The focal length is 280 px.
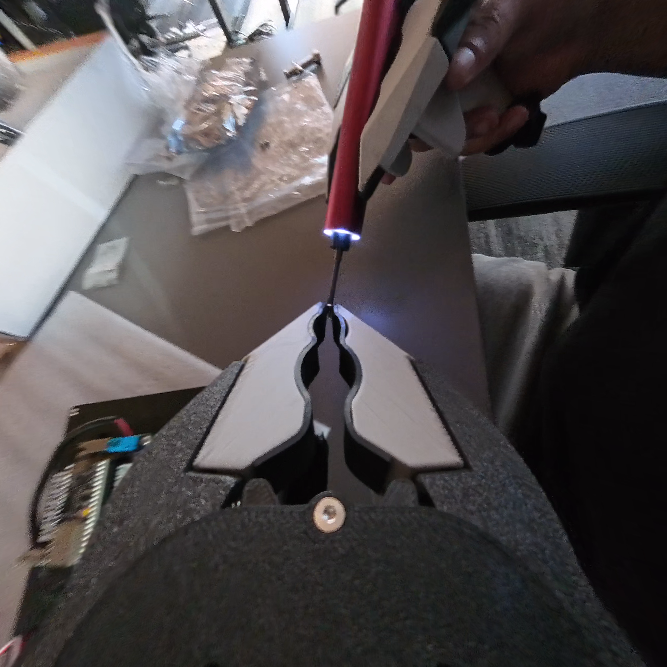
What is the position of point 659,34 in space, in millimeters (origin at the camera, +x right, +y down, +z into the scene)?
(194, -178, 167)

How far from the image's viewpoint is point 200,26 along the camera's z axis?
2.13 meters

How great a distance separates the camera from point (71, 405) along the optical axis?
0.768ft

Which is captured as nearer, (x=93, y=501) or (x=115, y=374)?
(x=93, y=501)

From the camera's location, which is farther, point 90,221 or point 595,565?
point 90,221

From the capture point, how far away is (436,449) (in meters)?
0.07

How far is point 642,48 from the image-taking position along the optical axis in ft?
0.57

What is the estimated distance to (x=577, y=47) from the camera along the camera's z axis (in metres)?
0.17

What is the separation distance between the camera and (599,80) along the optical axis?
3.583 ft

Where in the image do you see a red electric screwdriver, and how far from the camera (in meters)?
[355,126], 0.135 meters

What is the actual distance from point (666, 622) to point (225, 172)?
1.443 ft

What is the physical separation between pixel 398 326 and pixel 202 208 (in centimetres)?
23.8

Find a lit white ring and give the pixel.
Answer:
(342, 234)

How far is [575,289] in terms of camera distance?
0.29 metres

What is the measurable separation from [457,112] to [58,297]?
0.40 m

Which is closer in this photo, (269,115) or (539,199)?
(539,199)

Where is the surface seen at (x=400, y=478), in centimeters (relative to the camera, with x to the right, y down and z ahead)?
(1.5, 3.4, 6.5)

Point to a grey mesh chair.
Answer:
(577, 151)

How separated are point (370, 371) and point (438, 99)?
5.69 inches

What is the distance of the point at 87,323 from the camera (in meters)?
0.27
